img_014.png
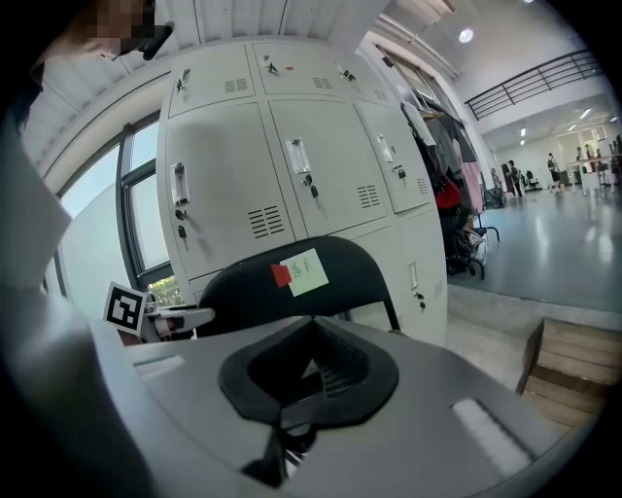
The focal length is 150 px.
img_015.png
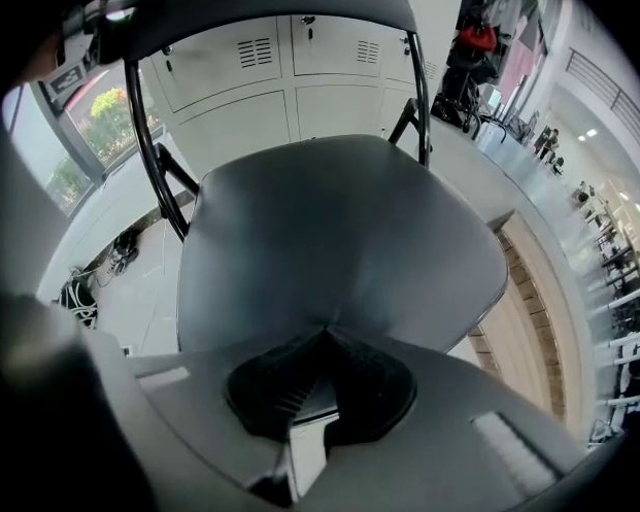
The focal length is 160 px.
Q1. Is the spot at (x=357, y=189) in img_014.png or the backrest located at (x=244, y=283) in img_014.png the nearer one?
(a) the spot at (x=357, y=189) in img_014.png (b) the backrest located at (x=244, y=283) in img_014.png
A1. (b) the backrest located at (x=244, y=283) in img_014.png

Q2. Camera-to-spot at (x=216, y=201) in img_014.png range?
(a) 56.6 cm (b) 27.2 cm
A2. (b) 27.2 cm

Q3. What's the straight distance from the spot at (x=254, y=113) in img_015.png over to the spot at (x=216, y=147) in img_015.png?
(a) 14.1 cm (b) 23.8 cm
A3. (b) 23.8 cm

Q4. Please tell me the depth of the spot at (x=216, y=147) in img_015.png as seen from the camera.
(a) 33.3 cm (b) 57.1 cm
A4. (b) 57.1 cm

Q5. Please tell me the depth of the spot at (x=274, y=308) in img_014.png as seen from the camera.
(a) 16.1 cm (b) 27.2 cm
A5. (b) 27.2 cm

